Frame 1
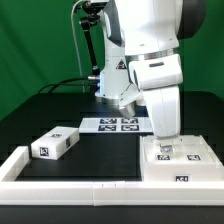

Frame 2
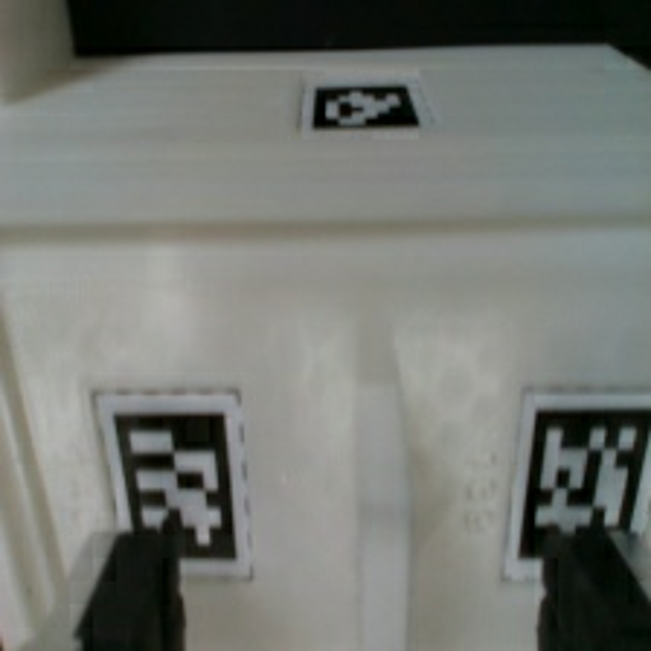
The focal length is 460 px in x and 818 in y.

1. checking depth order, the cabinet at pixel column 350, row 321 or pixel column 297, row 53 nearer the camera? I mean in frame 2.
The cabinet at pixel column 350, row 321 is nearer the lens.
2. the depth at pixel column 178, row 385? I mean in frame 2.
That's 7.7 centimeters.
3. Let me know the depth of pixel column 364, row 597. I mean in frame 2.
Depth: 6.7 centimeters.
